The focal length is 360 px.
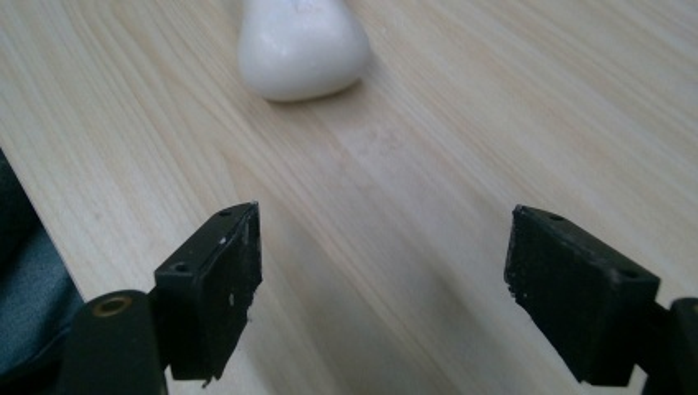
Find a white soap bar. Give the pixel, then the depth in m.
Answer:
(303,50), 0.131 m

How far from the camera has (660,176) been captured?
5.63 inches

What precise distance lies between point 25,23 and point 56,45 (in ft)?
0.068

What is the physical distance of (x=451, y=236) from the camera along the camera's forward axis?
0.440 feet

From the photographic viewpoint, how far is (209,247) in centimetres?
7.3

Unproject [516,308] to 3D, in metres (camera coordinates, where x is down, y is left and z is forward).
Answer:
(0.039, -0.059, 0.125)

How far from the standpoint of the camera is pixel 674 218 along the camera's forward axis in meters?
0.137

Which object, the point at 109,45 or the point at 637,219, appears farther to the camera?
the point at 109,45

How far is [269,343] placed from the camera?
0.121 metres

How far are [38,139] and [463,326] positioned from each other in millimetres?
180

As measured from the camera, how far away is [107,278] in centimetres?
12.7

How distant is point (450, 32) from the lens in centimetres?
16.6

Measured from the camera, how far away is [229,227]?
8.0cm

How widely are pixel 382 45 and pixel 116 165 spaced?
124 mm

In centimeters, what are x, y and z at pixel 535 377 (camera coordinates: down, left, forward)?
(6.0, -6.3, 11.8)

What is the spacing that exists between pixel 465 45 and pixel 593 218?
9.2 cm

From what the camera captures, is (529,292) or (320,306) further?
(320,306)

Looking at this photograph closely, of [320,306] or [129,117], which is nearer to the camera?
[320,306]
